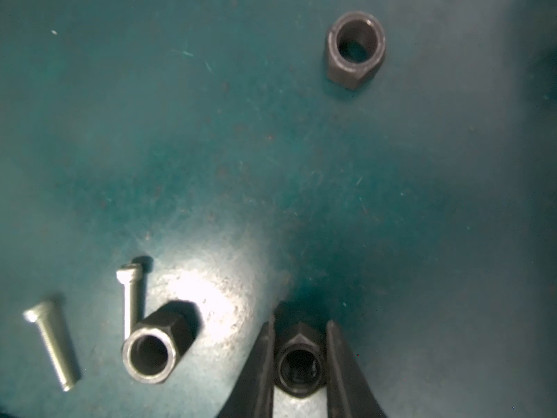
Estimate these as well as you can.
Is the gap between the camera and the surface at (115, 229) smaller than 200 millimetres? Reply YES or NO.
YES.
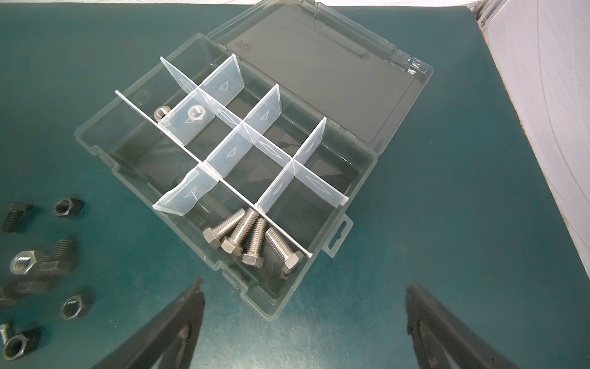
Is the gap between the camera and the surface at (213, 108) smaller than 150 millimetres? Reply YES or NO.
NO.
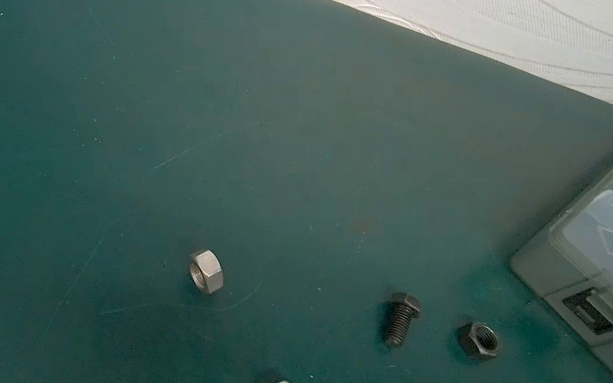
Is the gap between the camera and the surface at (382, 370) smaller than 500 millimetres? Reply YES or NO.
YES.
